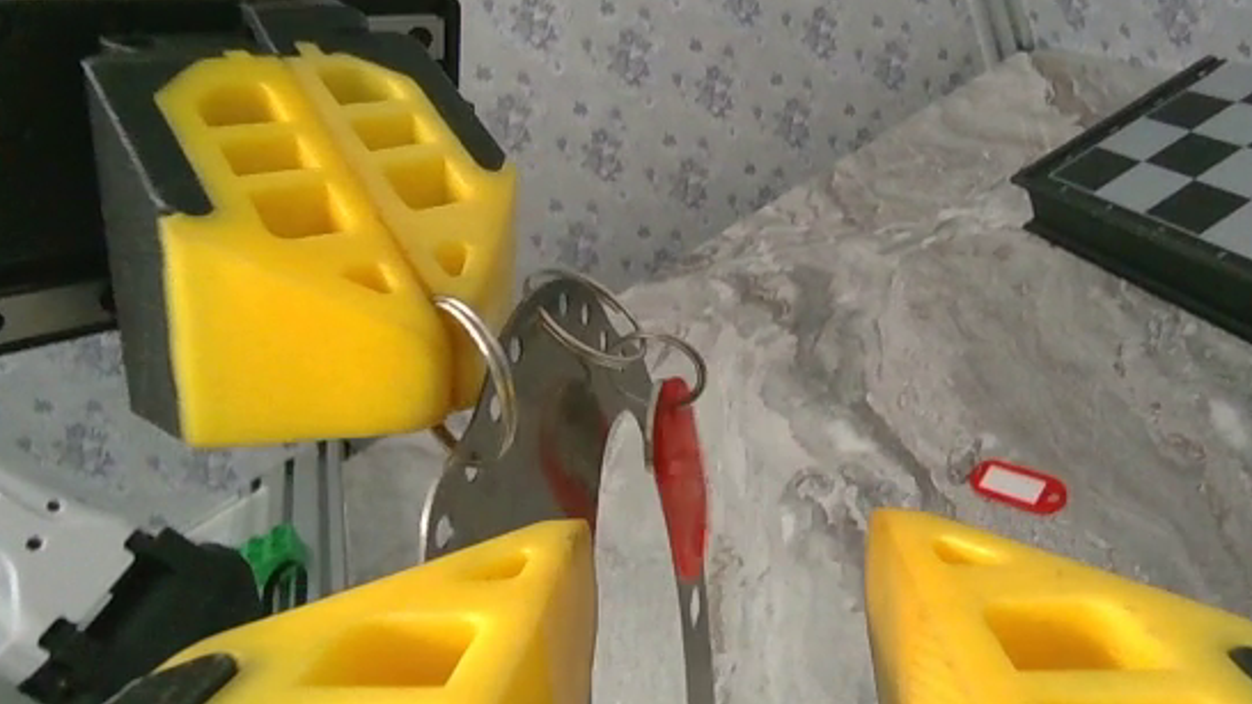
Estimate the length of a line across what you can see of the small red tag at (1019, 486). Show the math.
Physical size ≈ 4.8 cm
Opposite edges: (972, 472), (1068, 502)
Apparent size = √((1068 - 972)² + (502 - 472)²) = 101 px
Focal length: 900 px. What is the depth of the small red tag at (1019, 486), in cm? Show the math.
Distance from the camera = focal length · physical size / apparent size = 900 · 4.8 / 101 = 42.8 cm
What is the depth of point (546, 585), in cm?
7.5
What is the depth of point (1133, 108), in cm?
61.2
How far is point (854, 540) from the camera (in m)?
0.46
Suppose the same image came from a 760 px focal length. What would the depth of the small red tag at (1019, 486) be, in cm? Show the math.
Distance from the camera = focal length · physical size / apparent size = 760 · 4.8 / 101 = 36.1 cm
